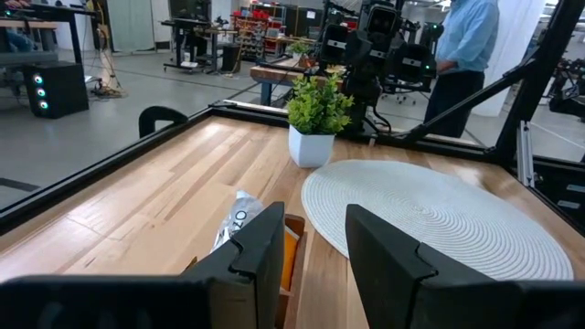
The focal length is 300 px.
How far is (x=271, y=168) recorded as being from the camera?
53.6cm

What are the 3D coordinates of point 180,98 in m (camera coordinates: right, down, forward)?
(-1.418, -0.855, 3.667)

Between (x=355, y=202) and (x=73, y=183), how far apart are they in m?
0.394

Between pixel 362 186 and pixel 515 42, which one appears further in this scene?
pixel 515 42

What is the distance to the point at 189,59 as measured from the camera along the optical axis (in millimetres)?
4895

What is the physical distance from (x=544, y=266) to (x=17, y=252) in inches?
23.01

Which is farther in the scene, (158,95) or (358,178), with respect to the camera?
(158,95)

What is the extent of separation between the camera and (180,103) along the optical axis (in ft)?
11.371

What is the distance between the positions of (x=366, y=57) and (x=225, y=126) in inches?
14.62

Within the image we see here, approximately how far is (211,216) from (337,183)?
21.9 centimetres

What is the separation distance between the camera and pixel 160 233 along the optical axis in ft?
1.135

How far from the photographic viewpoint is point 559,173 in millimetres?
643

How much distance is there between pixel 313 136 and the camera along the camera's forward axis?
533 millimetres

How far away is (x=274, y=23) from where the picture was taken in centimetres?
439.9

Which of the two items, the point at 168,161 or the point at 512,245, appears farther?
the point at 168,161

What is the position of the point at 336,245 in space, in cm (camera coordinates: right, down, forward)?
(5.1, 9.4, 35.7)

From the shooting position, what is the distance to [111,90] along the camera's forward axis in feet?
11.868

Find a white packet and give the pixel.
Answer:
[241, 222]
